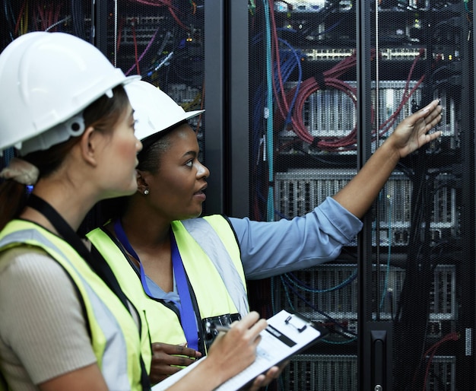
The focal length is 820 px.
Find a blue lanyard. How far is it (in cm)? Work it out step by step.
Pixel: (179, 282)
Edge pixels: (119, 220), (198, 349)
Apparent size = sqrt((198 - 119)**2 + (349 - 220)**2) = 151 px
Real size ~ 27.9 cm
Depth = focal length * real size / apparent size = 820 * 27.9 / 151 = 151.5 cm
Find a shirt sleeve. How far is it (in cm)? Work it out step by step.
Pixel: (295, 240)
Edge pixels: (242, 253), (360, 223)
Apparent size = sqrt((360 - 242)**2 + (253 - 223)**2) = 122 px
Real size ~ 24.0 cm
Depth = focal length * real size / apparent size = 820 * 24.0 / 122 = 161.3 cm
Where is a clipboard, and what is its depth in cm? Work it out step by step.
Pixel: (268, 349)
Edge pixels: (152, 390), (318, 325)
Apparent size = sqrt((318 - 152)**2 + (390 - 325)**2) = 178 px
Real size ~ 29.7 cm
Depth = focal length * real size / apparent size = 820 * 29.7 / 178 = 136.8 cm
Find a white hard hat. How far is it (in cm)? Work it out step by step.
Pixel: (154, 109)
Edge pixels: (125, 90), (179, 122)
Apparent size = sqrt((179 - 125)**2 + (122 - 90)**2) = 63 px
Real size ~ 11.7 cm
Depth = focal length * real size / apparent size = 820 * 11.7 / 63 = 152.3 cm
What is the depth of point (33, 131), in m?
1.201
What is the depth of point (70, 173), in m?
1.222
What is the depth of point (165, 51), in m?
1.678
